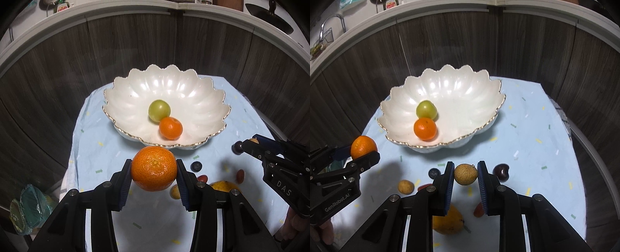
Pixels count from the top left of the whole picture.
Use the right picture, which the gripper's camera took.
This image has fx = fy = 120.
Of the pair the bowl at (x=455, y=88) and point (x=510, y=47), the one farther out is point (x=510, y=47).
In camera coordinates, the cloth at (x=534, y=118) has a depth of 270 millimeters.
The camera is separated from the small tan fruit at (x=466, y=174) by 105 millimeters.
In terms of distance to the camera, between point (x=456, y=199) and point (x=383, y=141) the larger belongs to point (x=383, y=141).
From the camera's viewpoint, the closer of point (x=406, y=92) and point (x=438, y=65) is point (x=406, y=92).
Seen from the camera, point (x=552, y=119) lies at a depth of 259 millimeters.
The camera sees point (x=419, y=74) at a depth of 488 millimeters.
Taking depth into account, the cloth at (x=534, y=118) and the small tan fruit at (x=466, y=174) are 243 millimeters apart.
